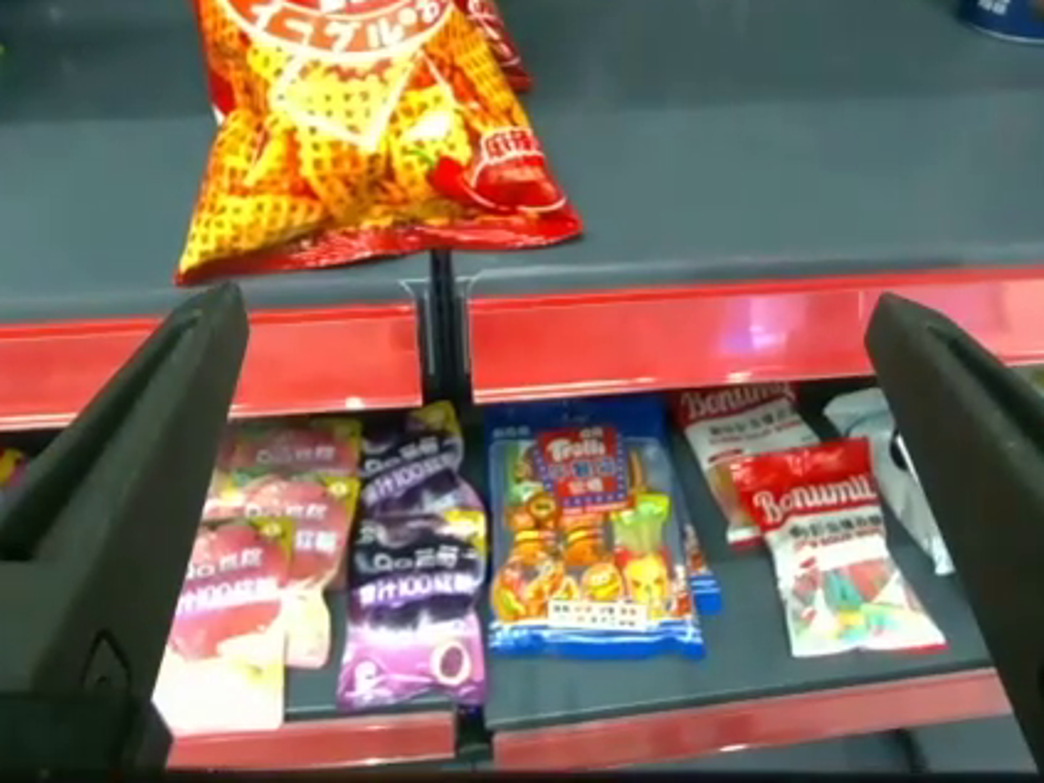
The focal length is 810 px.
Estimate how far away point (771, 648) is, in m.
0.62
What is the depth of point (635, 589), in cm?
61.7
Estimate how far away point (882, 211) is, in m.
0.33
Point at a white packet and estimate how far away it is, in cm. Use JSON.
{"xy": [857, 411], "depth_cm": 74.4}
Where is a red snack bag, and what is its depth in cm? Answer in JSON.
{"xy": [808, 487], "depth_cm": 68.3}
